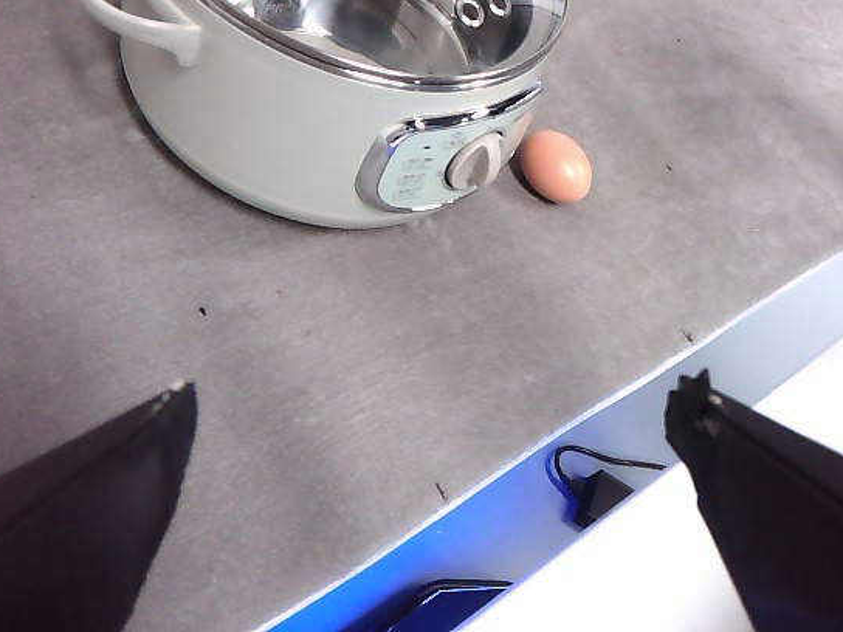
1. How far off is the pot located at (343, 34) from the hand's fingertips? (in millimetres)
About 399 millimetres straight-line.
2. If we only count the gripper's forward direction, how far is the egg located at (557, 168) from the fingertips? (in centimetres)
37.7 centimetres in the pointing direction.
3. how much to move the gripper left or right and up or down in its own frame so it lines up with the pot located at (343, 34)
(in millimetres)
The gripper should go 64 millimetres left and 48 millimetres up.
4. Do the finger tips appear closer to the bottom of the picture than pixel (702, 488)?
No.
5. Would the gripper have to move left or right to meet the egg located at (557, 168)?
Confirmed: right.
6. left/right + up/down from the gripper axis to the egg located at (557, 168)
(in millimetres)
Move 86 millimetres right and 41 millimetres down.
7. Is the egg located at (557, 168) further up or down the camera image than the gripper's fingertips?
The egg located at (557, 168) is further up in the camera image.
